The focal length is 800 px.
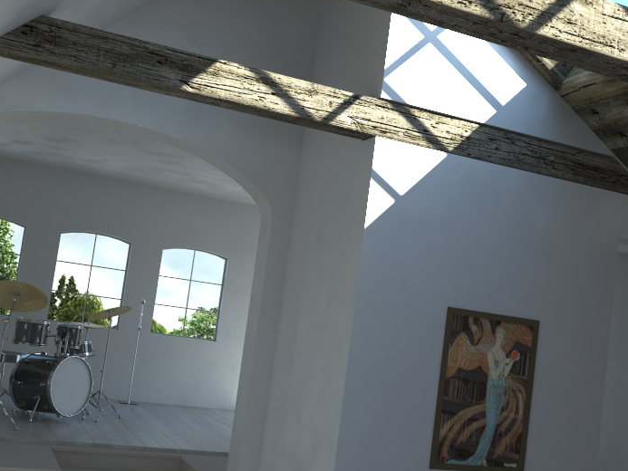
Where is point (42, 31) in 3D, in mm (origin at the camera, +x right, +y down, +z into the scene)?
(-1487, -1117, 4371)

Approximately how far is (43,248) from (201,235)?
7.05 ft

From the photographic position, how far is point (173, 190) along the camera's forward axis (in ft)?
36.5

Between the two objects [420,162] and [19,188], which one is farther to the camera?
[19,188]

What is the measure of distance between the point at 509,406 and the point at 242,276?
21.3 feet

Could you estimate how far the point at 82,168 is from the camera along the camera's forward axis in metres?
10.2

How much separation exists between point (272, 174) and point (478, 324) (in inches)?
77.0

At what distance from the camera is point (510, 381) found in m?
5.44

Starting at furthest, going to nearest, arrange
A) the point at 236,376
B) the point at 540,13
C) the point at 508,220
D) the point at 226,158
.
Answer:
the point at 236,376
the point at 226,158
the point at 508,220
the point at 540,13

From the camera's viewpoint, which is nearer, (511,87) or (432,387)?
(432,387)

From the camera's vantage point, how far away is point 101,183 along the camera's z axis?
1074cm

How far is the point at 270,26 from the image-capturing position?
626 cm

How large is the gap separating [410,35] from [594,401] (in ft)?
9.34

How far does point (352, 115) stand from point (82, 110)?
196 cm

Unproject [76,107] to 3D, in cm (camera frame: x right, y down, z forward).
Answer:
(-168, -91, 564)

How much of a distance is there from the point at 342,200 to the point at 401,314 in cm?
89

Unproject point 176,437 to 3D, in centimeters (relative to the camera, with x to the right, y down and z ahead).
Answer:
(-142, 209, 822)

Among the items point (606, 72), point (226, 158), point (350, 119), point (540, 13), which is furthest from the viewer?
point (226, 158)

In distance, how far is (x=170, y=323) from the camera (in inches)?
438

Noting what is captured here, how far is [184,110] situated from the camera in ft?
19.5

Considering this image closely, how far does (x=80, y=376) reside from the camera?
8393mm

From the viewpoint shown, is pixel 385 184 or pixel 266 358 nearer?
pixel 385 184

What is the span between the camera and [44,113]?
5641 mm
